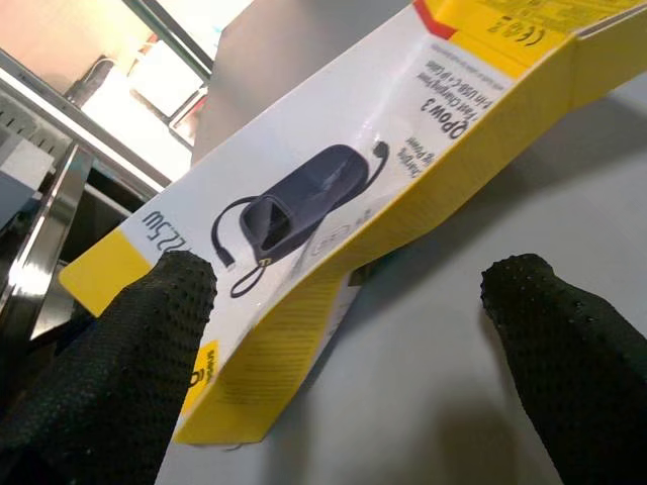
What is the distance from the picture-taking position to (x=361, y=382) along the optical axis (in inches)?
5.54

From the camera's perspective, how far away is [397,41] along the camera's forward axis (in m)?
0.165

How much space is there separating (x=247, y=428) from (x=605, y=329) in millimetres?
113

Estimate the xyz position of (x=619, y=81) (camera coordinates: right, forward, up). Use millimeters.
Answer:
(80, 109, 42)

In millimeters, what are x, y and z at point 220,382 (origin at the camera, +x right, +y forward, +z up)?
(-31, 122, -44)

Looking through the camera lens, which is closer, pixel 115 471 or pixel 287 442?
pixel 115 471

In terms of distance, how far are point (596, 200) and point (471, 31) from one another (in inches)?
2.85

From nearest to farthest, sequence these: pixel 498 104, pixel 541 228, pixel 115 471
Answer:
1. pixel 115 471
2. pixel 498 104
3. pixel 541 228

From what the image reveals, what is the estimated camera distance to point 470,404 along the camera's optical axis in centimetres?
11.6

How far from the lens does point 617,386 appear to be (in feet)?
0.200

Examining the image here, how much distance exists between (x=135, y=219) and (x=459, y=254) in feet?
0.408

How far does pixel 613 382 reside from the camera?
0.202 ft

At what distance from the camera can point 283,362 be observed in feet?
0.434

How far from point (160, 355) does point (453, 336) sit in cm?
9.3

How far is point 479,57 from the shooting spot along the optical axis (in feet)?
0.453

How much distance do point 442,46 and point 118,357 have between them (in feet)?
0.492

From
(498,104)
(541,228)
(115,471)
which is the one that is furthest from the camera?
(541,228)

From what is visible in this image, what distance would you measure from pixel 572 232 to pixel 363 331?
3.04 inches

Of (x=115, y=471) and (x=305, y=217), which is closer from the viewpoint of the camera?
(x=115, y=471)

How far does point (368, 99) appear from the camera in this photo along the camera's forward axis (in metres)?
0.168

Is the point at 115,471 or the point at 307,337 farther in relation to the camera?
the point at 307,337

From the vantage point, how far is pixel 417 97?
0.155 meters

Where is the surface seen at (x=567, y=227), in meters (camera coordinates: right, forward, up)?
(0.078, 0.128, 0.003)
